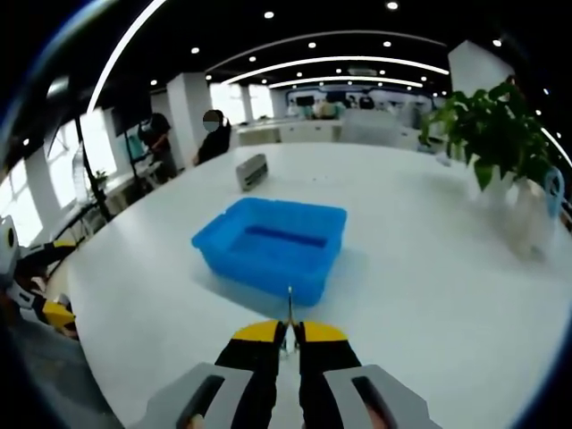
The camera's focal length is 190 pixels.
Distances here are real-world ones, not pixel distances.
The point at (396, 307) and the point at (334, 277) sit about eighty-three millimetres from each other.
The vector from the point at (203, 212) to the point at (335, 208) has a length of three hundred four millimetres.
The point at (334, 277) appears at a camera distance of two hundred sixteen millimetres.
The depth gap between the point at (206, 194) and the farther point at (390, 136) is six hundred ninety millimetres.
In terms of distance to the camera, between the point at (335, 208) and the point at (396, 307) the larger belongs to the point at (335, 208).
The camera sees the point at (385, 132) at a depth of one thousand one hundred ninety-four millimetres.
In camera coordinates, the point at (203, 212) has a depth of four hundred three millimetres.
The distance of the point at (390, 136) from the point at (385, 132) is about forty-four millimetres.
